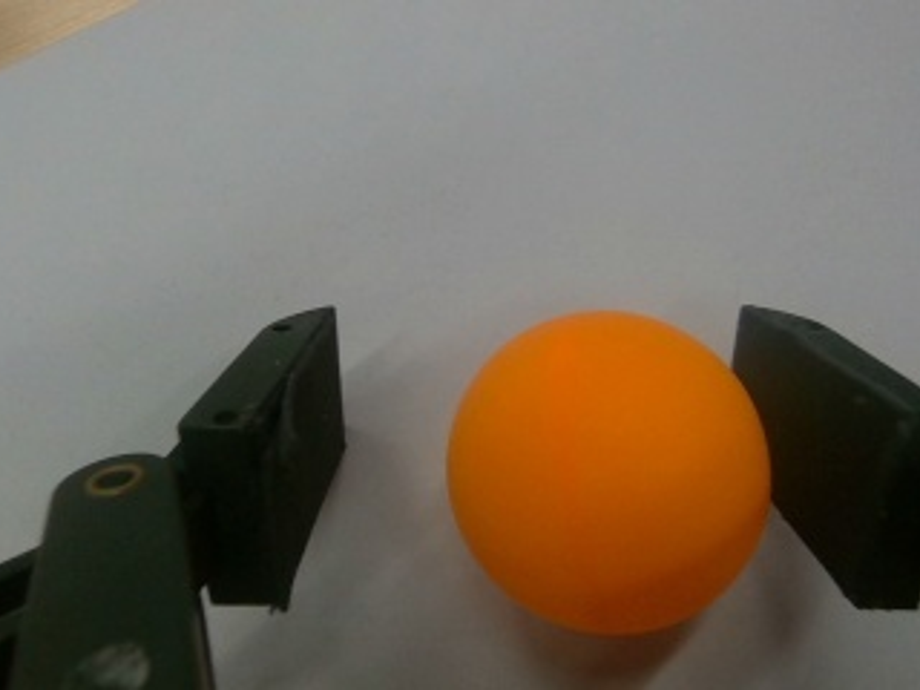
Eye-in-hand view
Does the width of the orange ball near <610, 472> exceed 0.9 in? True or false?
true
